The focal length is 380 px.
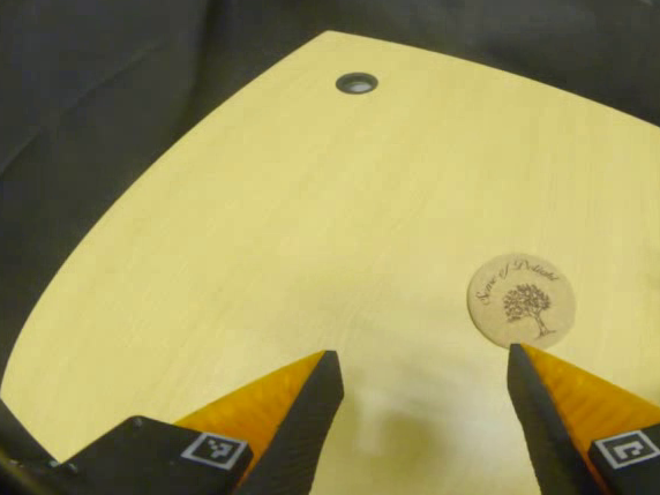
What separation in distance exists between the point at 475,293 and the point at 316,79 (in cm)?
38.6

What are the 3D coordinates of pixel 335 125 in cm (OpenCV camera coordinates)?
(0.1, -15.9, 40.2)

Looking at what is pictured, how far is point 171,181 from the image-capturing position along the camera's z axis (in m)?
0.369

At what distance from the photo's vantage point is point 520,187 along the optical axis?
33.7cm

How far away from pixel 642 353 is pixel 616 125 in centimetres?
39.8

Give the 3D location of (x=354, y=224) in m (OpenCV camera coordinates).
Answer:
(0.022, -0.023, 0.326)

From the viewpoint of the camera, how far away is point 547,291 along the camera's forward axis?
0.886 feet

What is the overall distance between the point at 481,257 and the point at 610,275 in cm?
13.5

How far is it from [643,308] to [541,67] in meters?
0.518

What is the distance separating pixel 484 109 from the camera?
1.353ft

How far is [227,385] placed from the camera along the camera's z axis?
0.256 m

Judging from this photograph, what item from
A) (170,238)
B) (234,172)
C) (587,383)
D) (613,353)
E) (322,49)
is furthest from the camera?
(322,49)

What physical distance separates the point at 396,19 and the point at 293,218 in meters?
0.543

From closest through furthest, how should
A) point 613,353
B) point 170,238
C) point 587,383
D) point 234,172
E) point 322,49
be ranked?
point 587,383
point 613,353
point 170,238
point 234,172
point 322,49

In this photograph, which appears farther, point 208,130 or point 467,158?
point 208,130

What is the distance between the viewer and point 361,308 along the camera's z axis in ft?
0.930

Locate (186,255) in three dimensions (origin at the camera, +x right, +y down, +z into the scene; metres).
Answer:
(-0.133, 0.012, 0.319)

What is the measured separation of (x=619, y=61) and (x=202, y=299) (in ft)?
2.366

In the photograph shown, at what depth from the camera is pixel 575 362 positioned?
9.25 inches

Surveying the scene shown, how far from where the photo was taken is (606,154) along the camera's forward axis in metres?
0.357

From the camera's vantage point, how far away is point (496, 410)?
0.227 m

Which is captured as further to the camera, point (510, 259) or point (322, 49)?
point (322, 49)

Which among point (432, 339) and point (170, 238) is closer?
point (432, 339)
